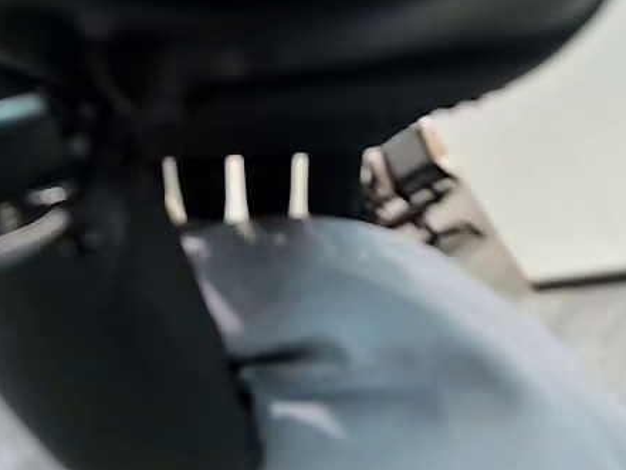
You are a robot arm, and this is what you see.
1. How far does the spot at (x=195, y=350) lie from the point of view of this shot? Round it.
Roughly 7 cm
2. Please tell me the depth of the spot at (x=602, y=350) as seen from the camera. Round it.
Roughly 139 cm
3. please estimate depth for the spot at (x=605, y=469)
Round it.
Roughly 9 cm
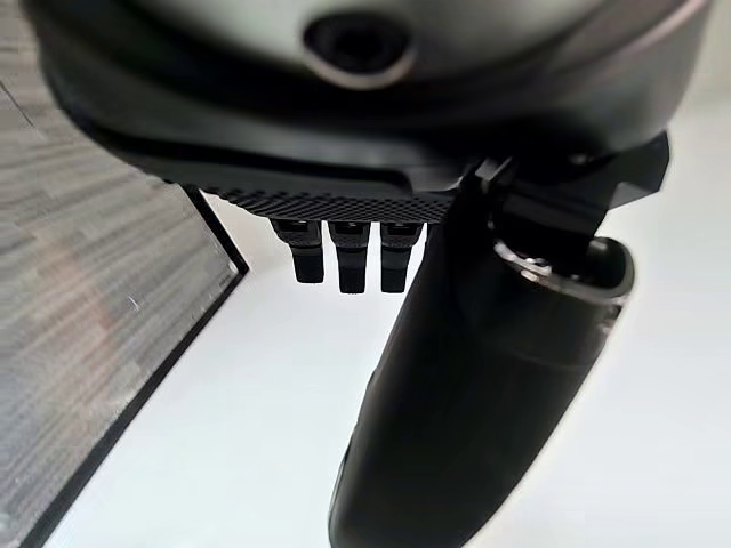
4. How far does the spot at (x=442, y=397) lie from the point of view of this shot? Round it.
Roughly 7 cm
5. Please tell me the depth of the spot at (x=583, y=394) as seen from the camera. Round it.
Roughly 40 cm
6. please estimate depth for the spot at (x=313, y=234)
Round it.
Roughly 14 cm
